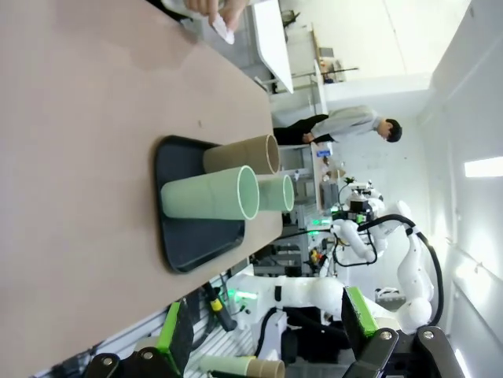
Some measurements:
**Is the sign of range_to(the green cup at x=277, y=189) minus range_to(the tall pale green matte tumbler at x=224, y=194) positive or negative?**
Positive.

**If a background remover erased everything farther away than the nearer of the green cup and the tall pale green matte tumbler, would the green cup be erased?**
Yes.

